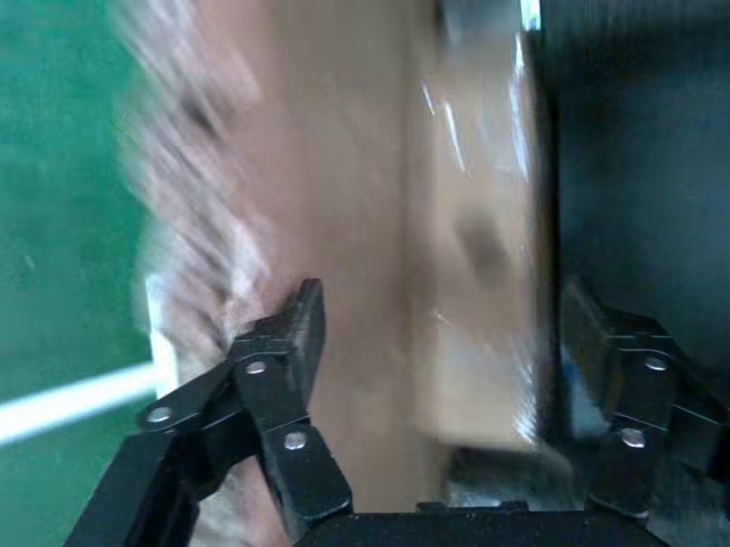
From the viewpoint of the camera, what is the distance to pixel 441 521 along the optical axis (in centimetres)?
7.2

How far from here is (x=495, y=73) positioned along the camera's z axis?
0.731 feet

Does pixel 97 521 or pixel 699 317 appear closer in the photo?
pixel 97 521

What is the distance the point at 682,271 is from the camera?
0.713 ft

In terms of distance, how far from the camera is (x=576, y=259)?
0.238 metres

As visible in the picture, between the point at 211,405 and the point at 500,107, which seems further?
the point at 500,107

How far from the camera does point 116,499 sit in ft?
0.277

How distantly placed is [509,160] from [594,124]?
0.151 ft

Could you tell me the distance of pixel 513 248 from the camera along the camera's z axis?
226 millimetres

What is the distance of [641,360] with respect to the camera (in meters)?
0.111

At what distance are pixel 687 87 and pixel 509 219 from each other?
0.315ft

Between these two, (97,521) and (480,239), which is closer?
(97,521)

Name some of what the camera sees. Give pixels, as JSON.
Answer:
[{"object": "box", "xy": [476, 262]}]

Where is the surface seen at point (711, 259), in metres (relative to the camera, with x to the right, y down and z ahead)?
(0.159, -0.007, 0.212)

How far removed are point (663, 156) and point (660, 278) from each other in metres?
0.057

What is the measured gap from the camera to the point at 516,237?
0.739 feet

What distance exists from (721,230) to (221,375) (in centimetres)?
21.8

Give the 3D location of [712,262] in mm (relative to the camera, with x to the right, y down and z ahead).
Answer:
(159, -5, 212)
